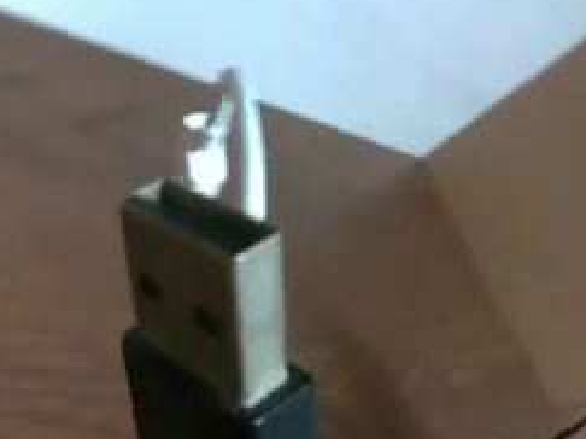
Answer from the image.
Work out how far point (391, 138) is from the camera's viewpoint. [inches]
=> 43.6
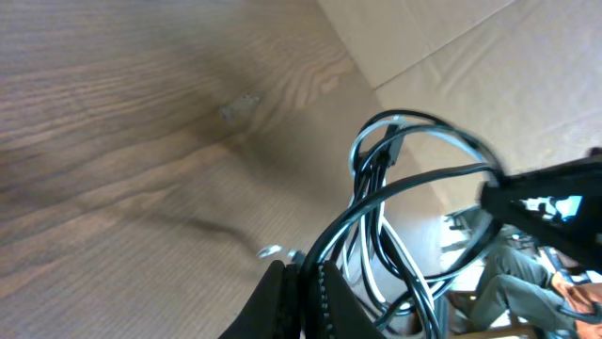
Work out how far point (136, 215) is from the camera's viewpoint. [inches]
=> 9.4
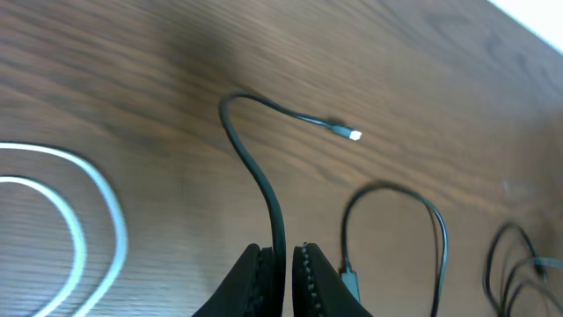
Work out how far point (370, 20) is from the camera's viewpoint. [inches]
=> 12.9
